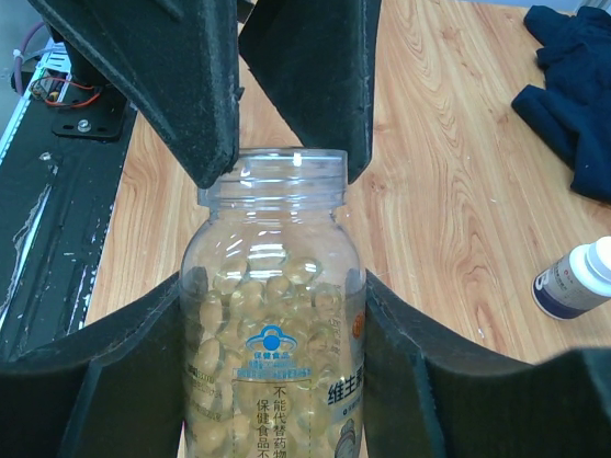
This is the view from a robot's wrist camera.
Q: Which is farther from the spot the photo was taken from, the spot at (106, 63) or the spot at (450, 1)?
A: the spot at (450, 1)
Q: Please report the distance between the lens and the spot at (27, 266).
A: 36.6 cm
Q: Work out how far the spot at (450, 1) is from the spot at (106, 63).
A: 75.9 cm
